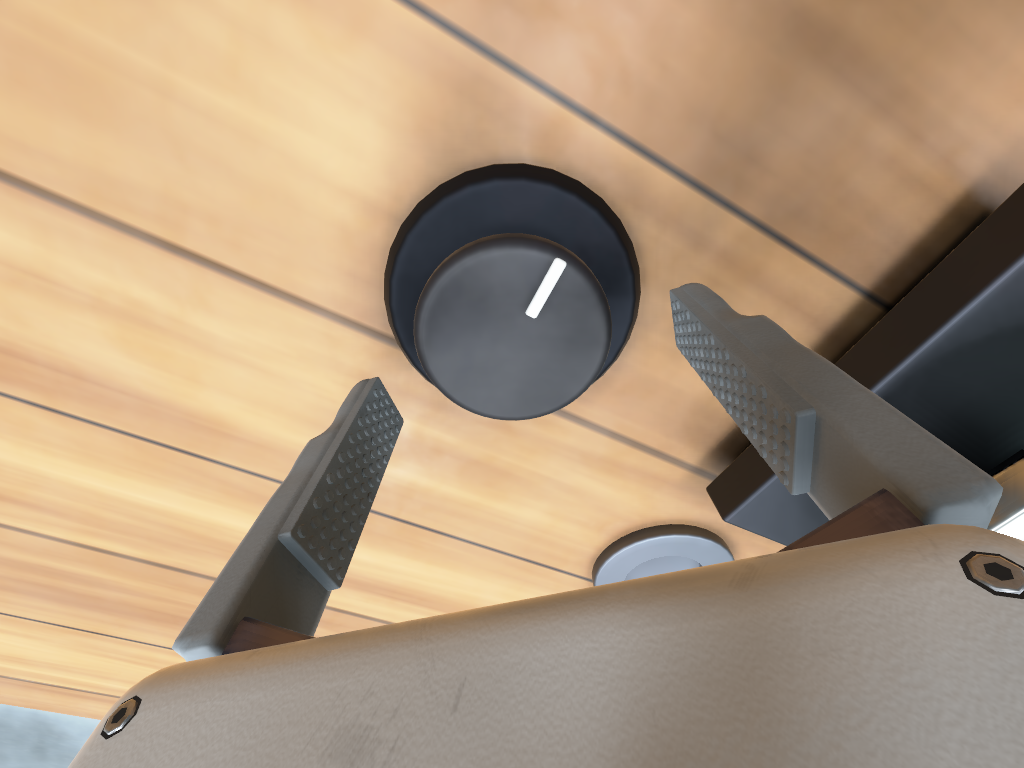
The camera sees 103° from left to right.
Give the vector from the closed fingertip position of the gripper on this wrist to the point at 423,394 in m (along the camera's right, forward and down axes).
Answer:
(-0.047, 0.049, 0.013)

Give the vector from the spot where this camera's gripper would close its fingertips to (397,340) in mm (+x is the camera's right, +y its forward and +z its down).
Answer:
(-52, 24, -10)

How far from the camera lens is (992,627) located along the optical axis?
3.2 centimetres

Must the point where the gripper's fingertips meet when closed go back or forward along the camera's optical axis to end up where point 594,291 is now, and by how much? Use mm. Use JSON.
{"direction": "back", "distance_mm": 18}

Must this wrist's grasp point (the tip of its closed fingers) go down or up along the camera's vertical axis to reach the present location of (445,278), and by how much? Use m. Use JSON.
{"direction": "up", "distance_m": 0.025}

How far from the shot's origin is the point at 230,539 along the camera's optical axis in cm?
24.9

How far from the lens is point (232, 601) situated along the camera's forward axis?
77 mm

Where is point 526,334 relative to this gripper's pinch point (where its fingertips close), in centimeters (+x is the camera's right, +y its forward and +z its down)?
(0.0, -1.1, -0.9)

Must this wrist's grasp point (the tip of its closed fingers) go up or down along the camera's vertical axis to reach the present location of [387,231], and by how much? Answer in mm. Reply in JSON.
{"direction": "up", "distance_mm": 51}

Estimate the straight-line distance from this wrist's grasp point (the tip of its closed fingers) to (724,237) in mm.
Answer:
93

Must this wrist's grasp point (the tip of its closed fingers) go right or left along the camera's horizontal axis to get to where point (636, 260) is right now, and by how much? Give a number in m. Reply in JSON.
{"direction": "right", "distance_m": 0.043}

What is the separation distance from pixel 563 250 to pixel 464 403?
64 millimetres

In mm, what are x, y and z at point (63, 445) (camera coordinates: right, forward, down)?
(-232, 210, 32)

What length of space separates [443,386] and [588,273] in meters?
0.06

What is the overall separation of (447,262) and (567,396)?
6.2 centimetres

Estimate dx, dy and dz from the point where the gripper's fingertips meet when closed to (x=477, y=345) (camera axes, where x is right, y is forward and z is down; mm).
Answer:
(-16, -9, -5)

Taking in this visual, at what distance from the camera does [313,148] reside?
14.2 centimetres

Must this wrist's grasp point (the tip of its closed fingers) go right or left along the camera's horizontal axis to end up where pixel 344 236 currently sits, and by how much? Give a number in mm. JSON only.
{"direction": "left", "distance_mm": 69}

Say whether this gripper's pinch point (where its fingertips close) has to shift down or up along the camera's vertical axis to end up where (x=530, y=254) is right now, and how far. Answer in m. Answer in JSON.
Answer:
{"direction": "up", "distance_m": 0.031}

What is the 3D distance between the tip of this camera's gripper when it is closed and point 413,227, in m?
0.06
